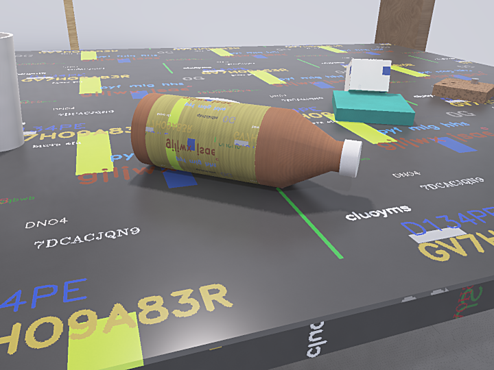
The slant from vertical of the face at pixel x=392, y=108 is 89 degrees.
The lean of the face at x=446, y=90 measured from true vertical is 0 degrees.
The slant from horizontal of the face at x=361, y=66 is 71 degrees.
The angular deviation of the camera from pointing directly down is 64 degrees.
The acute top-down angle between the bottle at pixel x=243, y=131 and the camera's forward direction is 71 degrees.
